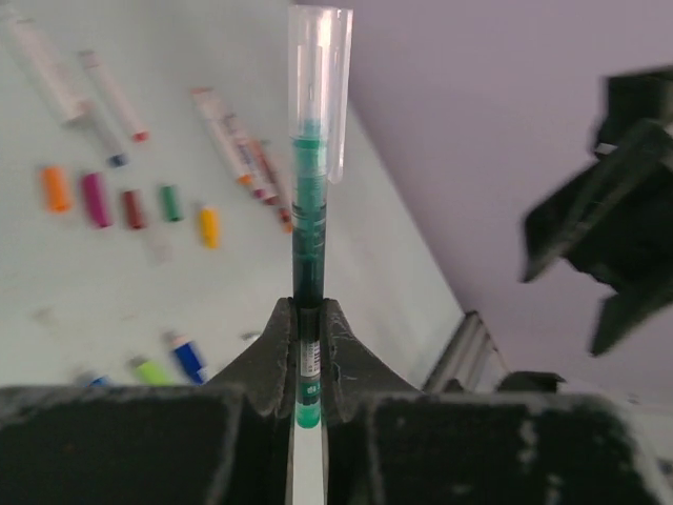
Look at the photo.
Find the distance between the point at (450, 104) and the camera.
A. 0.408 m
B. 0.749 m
B.
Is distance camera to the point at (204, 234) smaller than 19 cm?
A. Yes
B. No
B.
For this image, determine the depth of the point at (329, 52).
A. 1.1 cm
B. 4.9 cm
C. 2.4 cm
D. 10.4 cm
D.
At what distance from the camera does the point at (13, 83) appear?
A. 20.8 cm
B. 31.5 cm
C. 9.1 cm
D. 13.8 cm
B.
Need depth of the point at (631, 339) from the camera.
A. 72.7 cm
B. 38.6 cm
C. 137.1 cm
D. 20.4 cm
A.
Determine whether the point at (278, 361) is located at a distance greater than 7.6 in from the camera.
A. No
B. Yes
A.
